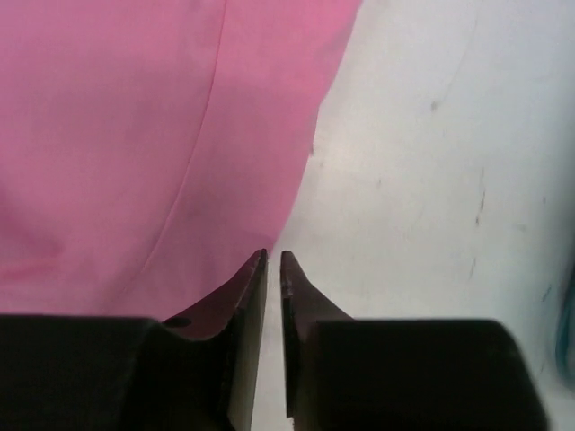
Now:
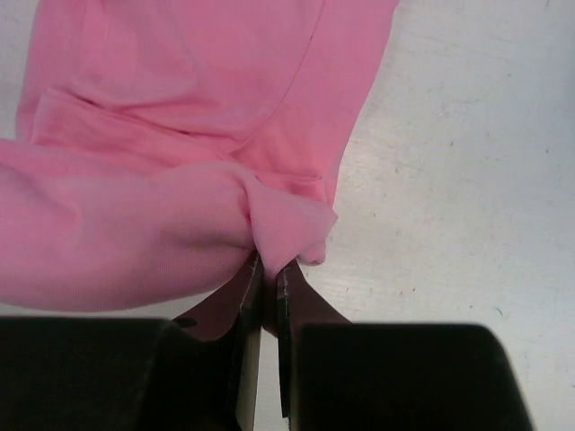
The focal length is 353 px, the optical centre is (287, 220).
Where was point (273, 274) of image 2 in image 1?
moved
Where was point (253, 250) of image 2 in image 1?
moved
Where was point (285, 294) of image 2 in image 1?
on the gripper
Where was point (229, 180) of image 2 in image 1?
out of view
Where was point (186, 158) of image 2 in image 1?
out of view
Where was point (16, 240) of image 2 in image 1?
out of view
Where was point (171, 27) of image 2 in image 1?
out of view
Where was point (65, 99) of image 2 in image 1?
out of view
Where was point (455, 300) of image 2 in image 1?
out of view
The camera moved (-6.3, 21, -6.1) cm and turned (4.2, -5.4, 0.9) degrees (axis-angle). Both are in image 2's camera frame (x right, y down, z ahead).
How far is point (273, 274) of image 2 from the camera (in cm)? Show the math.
In image 1: it moved, so can't triangulate
Depth ~ 12.3 cm
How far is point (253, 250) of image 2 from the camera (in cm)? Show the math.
In image 1: it moved, so can't triangulate
Depth ~ 14.5 cm
